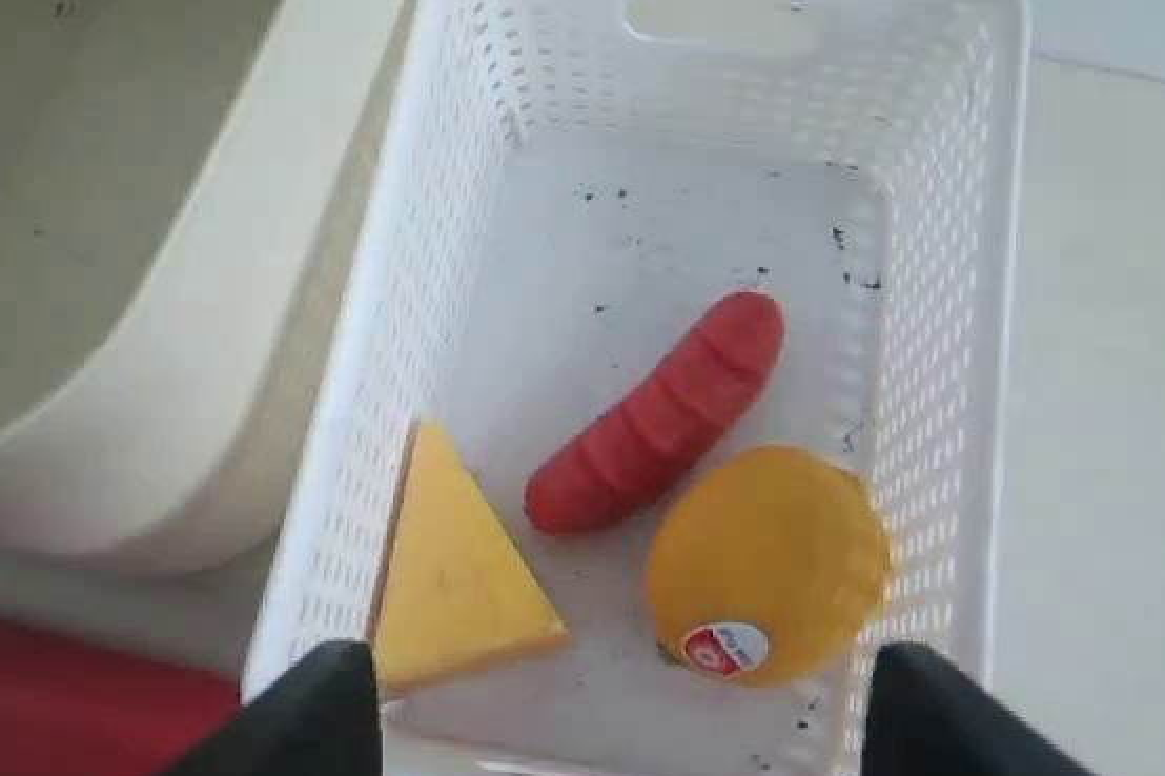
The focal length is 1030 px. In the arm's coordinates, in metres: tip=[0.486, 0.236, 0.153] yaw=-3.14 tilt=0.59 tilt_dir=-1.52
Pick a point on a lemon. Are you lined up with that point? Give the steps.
Lemon: at (770, 564)
Where the gripper would land: (627, 694)
Offset right in the picture: about 0.034 m
Offset up in the picture: about 0.031 m
Picture right, in the arm's axes = (cos(yaw), sin(yaw)) = (cos(-3.14), sin(-3.14)) = (-1.000, -0.002)
Picture up, in the arm's axes = (-sin(yaw), cos(yaw)) = (0.002, -1.000)
Move = offset right * picture right + offset up * picture up = 0.034 * (-1.000, -0.002) + 0.031 * (0.002, -1.000) = (-0.034, -0.031) m
Target = tip + move = (0.486, 0.236) + (-0.034, -0.031) = (0.452, 0.205) m
Distance to move = sqrt((-0.034)^2 + (-0.031)^2) = 0.046 m
Lined up (within 0.02 m)? 0.046 >= 0.02, so no
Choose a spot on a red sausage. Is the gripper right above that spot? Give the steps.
Red sausage: at (634, 453)
Where the gripper would land: (627, 694)
Offset right in the picture: about 0.001 m
Offset up in the picture: about 0.064 m
Picture right, in the arm's axes = (cos(yaw), sin(yaw)) = (cos(-3.14), sin(-3.14)) = (-1.000, -0.002)
Picture up, in the arm's axes = (-sin(yaw), cos(yaw)) = (0.002, -1.000)
Move = offset right * picture right + offset up * picture up = 0.001 * (-1.000, -0.002) + 0.064 * (0.002, -1.000) = (-0.001, -0.064) m
Target = tip + move = (0.486, 0.236) + (-0.001, -0.064) = (0.485, 0.172) m
Distance to move = sqrt((-0.001)^2 + (-0.064)^2) = 0.064 m
Lined up (within 0.02 m)? 0.064 >= 0.02, so no
